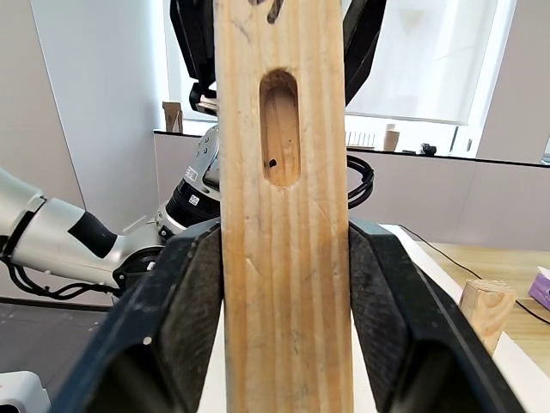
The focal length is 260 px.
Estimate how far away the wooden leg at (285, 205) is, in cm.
8.5
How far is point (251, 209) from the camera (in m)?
0.084
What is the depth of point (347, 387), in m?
0.085
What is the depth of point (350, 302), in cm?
8.4
